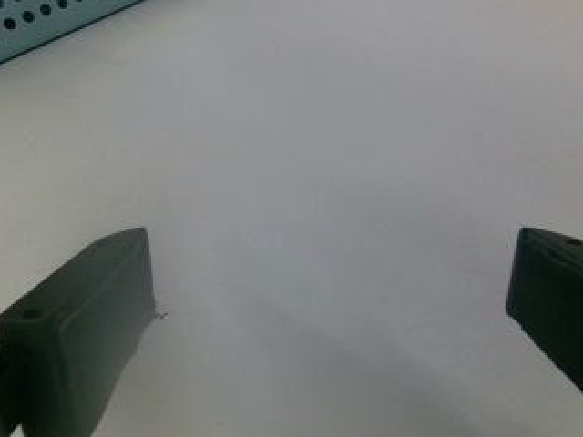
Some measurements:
Estimate how far the spot at (x=261, y=197) lies from the spot at (x=239, y=132) in the physical scene. -> They're about 2.1 inches apart.
Estimate how far the spot at (x=545, y=270) lies from the spot at (x=368, y=148) in the physical scene. -> They're about 5.4 inches apart.
Estimate how far the spot at (x=17, y=66) lies from the spot at (x=292, y=213) in the physical scene. -> They're about 10.7 inches apart.
